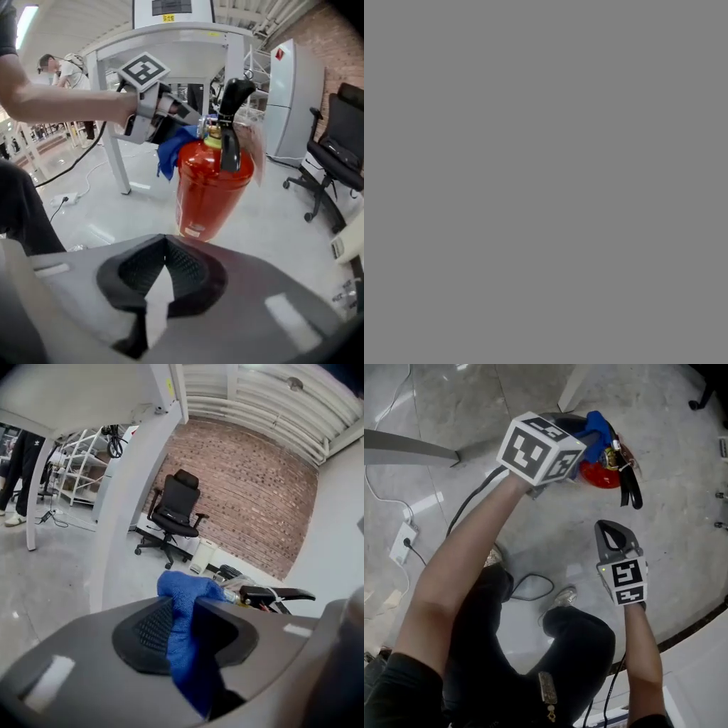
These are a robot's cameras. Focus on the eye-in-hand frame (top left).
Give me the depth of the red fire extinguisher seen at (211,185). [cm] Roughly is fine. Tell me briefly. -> The red fire extinguisher seen at (211,185) is at a depth of 15 centimeters.
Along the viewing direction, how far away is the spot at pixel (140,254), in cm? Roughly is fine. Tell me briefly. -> Seen from the camera, the spot at pixel (140,254) lies at a depth of 7 centimeters.
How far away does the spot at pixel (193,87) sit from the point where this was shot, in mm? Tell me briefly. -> The distance between the lens and the spot at pixel (193,87) is 1149 millimeters.
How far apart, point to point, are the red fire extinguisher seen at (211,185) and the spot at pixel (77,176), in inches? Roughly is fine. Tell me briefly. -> The red fire extinguisher seen at (211,185) and the spot at pixel (77,176) are 46 inches apart.
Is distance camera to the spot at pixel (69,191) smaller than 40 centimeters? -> no
